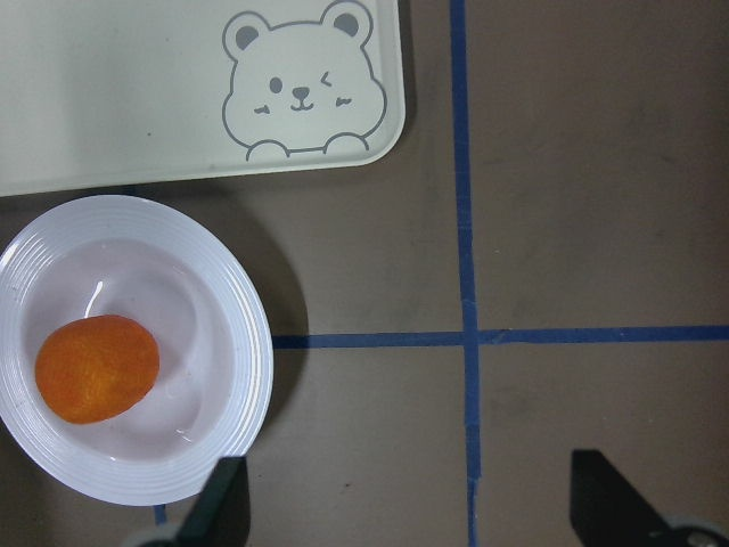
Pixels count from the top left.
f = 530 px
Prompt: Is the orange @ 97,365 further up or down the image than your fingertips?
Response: Up

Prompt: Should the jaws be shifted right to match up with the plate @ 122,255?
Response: No

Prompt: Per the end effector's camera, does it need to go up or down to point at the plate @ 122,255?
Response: Up

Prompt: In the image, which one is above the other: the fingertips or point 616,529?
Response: The fingertips

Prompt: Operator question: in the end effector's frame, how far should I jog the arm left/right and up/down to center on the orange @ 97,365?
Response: Left: 18.4 centimeters, down: 2.0 centimeters

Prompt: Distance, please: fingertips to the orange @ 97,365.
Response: Approx. 25.5 centimeters

